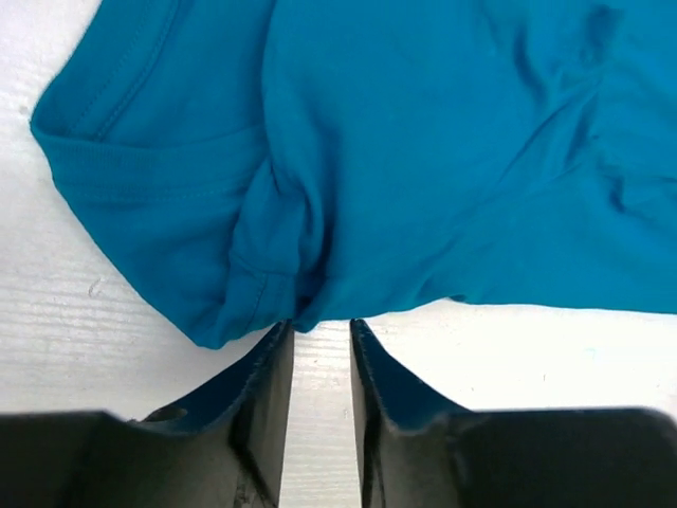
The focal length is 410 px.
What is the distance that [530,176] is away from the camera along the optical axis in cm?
21.2

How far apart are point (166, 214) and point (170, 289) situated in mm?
29

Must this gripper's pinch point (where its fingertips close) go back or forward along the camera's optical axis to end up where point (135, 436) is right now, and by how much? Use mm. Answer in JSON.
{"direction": "back", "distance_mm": 109}

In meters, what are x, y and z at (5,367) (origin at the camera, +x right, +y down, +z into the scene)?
(-0.122, 0.040, 0.147)

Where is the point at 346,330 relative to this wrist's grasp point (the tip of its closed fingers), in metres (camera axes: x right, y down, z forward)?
(0.009, 0.009, 0.042)

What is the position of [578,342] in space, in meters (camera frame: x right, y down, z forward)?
(0.138, 0.050, 0.243)

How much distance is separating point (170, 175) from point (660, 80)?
0.896 feet

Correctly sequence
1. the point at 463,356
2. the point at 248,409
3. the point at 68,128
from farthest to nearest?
the point at 463,356 → the point at 68,128 → the point at 248,409

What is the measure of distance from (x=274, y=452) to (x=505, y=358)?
163 millimetres

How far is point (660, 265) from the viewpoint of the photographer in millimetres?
256

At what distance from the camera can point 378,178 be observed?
0.601 ft

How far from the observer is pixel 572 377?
245 mm

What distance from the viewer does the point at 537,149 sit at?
0.696 ft

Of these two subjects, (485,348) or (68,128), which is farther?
(485,348)

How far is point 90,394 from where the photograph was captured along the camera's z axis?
15.7cm

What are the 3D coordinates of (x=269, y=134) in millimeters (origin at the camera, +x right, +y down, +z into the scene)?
(-30, -48, 163)

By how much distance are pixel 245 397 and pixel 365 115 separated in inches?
5.30

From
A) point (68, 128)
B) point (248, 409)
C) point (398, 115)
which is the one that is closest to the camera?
point (248, 409)

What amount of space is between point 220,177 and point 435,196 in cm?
9.7

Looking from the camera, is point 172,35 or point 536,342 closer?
point 172,35

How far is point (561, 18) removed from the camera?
0.21m

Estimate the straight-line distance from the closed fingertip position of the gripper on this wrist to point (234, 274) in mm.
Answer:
44

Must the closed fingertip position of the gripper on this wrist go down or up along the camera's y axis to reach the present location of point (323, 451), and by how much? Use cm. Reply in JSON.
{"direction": "down", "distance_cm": 6.7}

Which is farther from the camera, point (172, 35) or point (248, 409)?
point (172, 35)

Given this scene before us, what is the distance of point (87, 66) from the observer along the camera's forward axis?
14.0cm

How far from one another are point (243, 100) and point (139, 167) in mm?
47

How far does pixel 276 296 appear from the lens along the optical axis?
0.564ft
